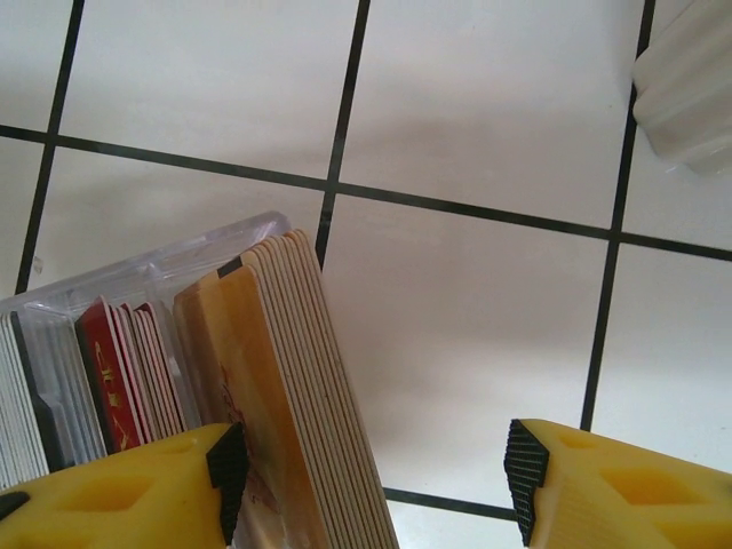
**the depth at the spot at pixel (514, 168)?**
approx. 0.157 m

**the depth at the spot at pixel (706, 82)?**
approx. 0.128 m

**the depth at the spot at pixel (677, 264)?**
approx. 0.155 m

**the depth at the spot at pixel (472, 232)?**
approx. 0.156 m

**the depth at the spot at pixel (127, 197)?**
approx. 0.156 m

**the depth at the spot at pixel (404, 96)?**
approx. 0.157 m

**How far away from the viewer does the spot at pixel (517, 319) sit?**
approx. 0.155 m

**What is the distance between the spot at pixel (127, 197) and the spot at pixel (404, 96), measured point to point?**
approx. 0.103 m

